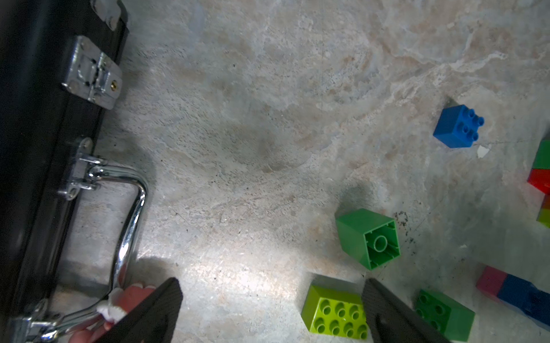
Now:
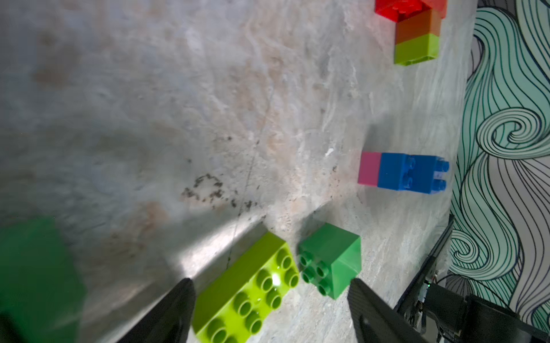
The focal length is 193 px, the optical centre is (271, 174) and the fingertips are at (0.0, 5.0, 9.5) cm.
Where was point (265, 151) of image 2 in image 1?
[431, 220]
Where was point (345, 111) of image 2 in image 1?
[484, 229]
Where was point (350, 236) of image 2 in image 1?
[465, 307]
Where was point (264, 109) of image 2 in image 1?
[439, 200]
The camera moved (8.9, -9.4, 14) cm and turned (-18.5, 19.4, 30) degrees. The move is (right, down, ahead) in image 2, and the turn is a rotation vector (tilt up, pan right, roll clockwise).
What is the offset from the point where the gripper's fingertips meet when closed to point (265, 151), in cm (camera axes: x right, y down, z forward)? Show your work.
Same point in image 1: (431, 220)
Lens distortion: small
Corrected for the turn = (431, 220) rotated by (18.5, -19.4, -30) degrees = (334, 99)
Shift in x = 334 − 265 = 69 px
Pixels from centre = 334 − 271 = 63 px
Depth = (focal length × move right − pixels from centre × move ahead) ÷ shift = (193 × 8.9 − 63 × 14) ÷ 69 = (1717.7 − 882) ÷ 69 = 835.7 ÷ 69 = 12.1 cm
Right of the camera = (x − centre x) × depth ÷ focal length = (265 − 271) × 12.1 ÷ 193 = -0.4 cm
Down from the camera = (y − centre y) × depth ÷ focal length = (151 − 174) × 12.1 ÷ 193 = -1.4 cm
Offset = (right, down, depth) − fingertips = (-0.4, -1.4, 12.1) − (0.0, 5.0, 9.5) = (-0.4, -6.4, 2.6) cm
Would the fingertips close on that exact spot? no
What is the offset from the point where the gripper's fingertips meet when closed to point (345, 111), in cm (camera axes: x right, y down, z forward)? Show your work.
Same point in image 1: (484, 229)
Lens distortion: small, but non-square pixels can throw off triangulation
Depth ≈ 17.2 cm
Right of the camera ≈ 6.6 cm
Down from the camera ≈ -5.3 cm
Offset = (right, down, depth) − fingertips = (6.6, -5.3, 17.2) − (0.0, 5.0, 9.5) = (6.6, -10.3, 7.7) cm
Would the fingertips close on that exact spot? no
